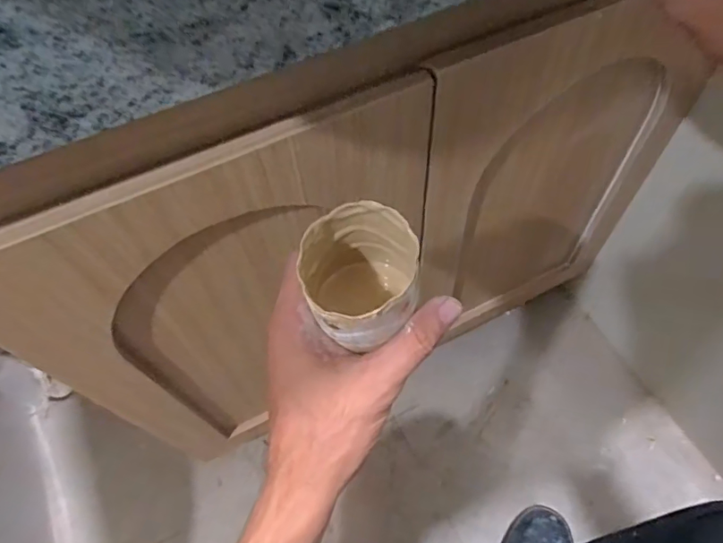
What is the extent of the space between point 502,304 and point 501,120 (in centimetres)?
46.8

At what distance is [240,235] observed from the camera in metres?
0.399

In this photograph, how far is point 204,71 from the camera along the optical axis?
0.870 feet

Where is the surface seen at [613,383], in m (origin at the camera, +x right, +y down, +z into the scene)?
(0.437, 0.193, 0.862)

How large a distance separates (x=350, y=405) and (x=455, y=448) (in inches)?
24.43

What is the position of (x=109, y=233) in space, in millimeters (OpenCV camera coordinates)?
(-165, -25, 325)

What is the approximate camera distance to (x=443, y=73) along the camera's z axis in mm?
359

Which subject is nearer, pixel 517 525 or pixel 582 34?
pixel 582 34

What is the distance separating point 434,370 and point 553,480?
0.836ft

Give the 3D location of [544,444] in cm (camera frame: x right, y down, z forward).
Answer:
(30.5, 28.8, 82.7)

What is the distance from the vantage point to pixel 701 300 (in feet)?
2.250

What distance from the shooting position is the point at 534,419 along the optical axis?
845mm

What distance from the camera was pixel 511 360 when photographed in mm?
883

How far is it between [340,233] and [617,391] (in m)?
0.766

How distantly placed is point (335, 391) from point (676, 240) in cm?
61.1

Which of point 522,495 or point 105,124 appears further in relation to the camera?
point 522,495

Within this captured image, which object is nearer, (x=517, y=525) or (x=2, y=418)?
(x=517, y=525)

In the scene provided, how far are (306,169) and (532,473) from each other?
0.677m

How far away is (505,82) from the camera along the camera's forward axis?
390 millimetres

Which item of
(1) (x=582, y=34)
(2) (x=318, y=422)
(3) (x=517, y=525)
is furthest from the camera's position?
(3) (x=517, y=525)

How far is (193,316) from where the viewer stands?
17.80 inches

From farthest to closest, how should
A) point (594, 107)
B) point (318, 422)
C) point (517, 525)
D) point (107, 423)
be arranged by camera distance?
point (107, 423) > point (517, 525) > point (594, 107) > point (318, 422)

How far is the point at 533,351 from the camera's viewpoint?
2.928 ft
